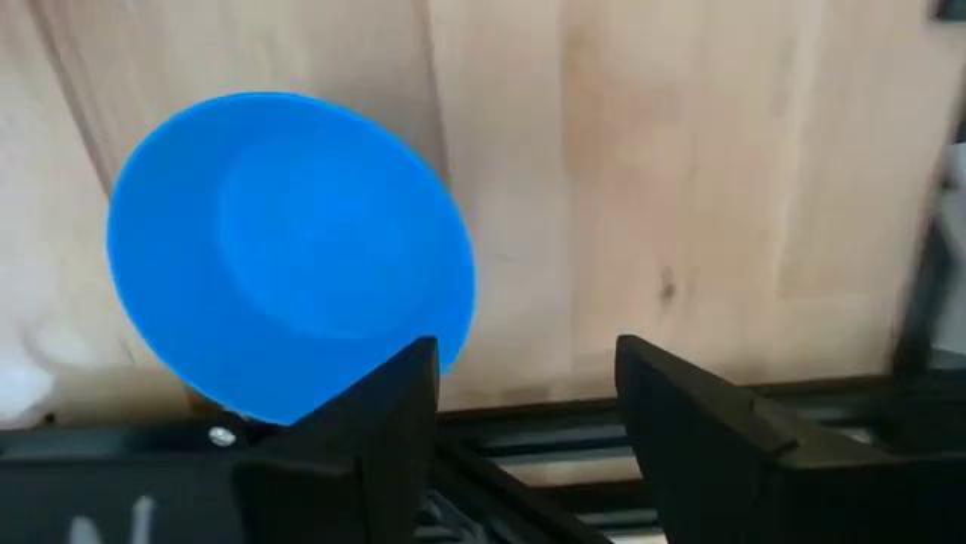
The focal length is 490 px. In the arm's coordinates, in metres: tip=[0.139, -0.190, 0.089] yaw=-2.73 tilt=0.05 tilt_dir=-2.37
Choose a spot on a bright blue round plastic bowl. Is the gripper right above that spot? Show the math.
Bright blue round plastic bowl: at (290, 256)
Going straight down, the gripper lands at: (502, 246)
Gap right in the picture ≈ -0.088 m
Gap up in the picture ≈ -0.003 m
Picture right, in the arm's axes = (cos(yaw), sin(yaw)) = (cos(-2.73), sin(-2.73)) = (-0.916, -0.400)
Picture up, in the arm's axes = (-sin(yaw), cos(yaw)) = (0.400, -0.916)
Move = gap right × picture right + gap up × picture up = -0.088 × (-0.916, -0.400) + (-0.003) × (0.400, -0.916) = (0.079, 0.038) m
Target = tip + move = (0.139, -0.190) + (0.079, 0.038) = (0.218, -0.152) m
Length of the move = √(0.079² + 0.038²) = 0.088 m
Lined up (within 0.02 m)? 0.088 ≥ 0.02, so no
